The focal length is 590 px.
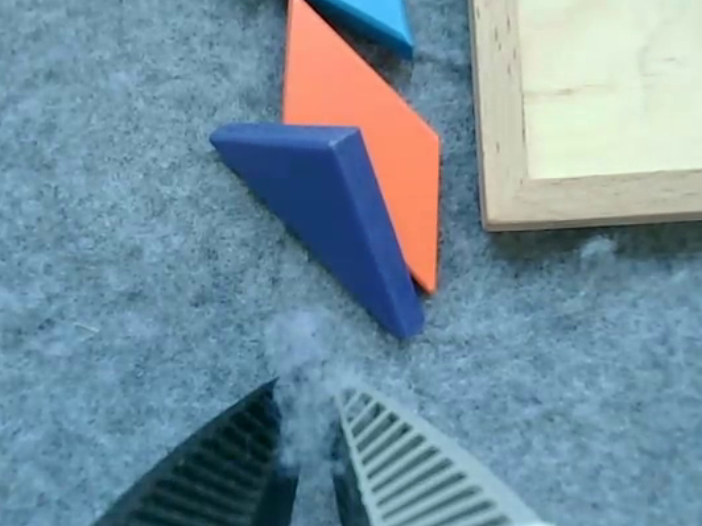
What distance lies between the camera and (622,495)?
0.418 feet

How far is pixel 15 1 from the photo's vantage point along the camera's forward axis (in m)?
0.156

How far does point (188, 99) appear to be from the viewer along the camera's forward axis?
14.8 cm

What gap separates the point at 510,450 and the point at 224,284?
2.97 inches

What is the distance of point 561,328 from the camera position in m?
0.133

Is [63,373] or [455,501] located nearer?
[455,501]

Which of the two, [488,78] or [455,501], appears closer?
[455,501]

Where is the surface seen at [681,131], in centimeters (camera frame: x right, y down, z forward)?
(7.3, -2.9, 13.4)

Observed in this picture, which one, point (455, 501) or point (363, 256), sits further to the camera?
point (363, 256)

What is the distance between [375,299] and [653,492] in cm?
7.3

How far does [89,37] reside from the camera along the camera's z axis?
0.153m

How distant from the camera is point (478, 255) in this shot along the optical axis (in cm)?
13.7

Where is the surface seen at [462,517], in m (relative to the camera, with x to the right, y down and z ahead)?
(0.016, 0.036, 0.083)

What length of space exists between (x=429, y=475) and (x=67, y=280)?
0.101m

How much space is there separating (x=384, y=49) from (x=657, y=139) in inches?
2.59

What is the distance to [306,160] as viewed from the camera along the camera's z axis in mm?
115

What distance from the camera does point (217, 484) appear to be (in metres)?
0.093

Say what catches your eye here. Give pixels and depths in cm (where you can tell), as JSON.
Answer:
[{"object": "dark blue triangle", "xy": [334, 204], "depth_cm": 11.8}, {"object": "orange parallelogram", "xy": [374, 140]}]
